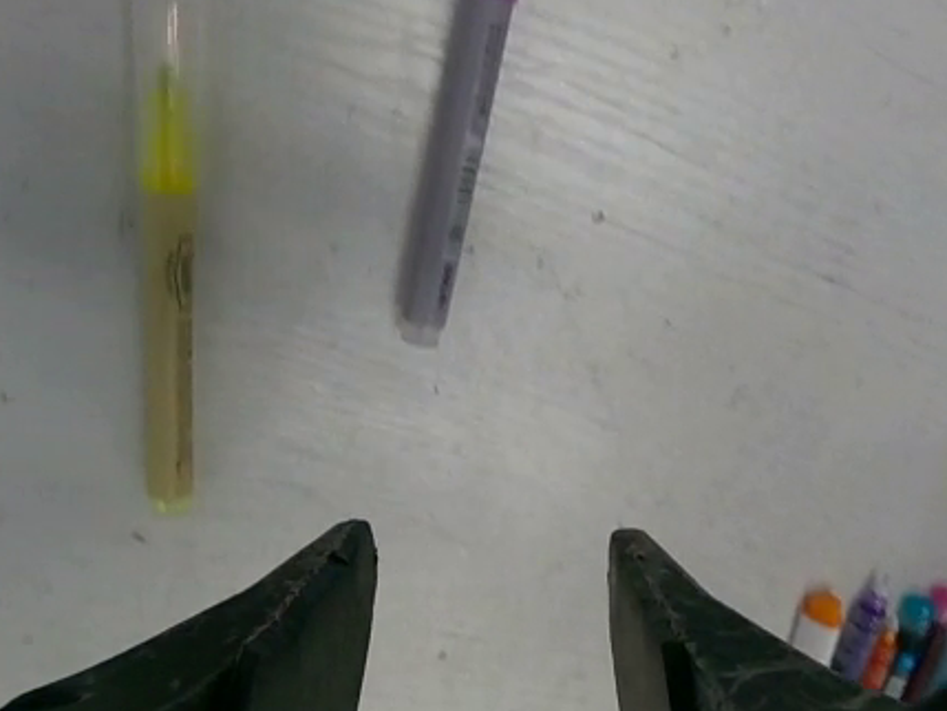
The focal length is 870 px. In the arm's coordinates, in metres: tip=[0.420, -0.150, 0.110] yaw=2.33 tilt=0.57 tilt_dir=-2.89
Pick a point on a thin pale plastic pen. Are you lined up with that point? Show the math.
Thin pale plastic pen: at (162, 32)
Going straight down, the gripper lands at: (401, 389)
Gap right in the picture ~ -0.047 m
Gap up in the picture ~ 0.085 m
Picture right, in the arm's axes = (cos(yaw), sin(yaw)) = (cos(2.33), sin(2.33)) = (-0.688, 0.725)
Picture up, in the arm's axes = (-sin(yaw), cos(yaw)) = (-0.725, -0.688)
Move = gap right * picture right + gap up * picture up = -0.047 * (-0.688, 0.725) + 0.085 * (-0.725, -0.688) = (-0.029, -0.093) m
New position = tip + move = (0.420, -0.150) + (-0.029, -0.093) = (0.391, -0.243) m
Length of the move = sqrt((-0.029)**2 + (-0.093)**2) = 0.097 m
Lined up (within 0.02 m)? 0.097 >= 0.02, so no
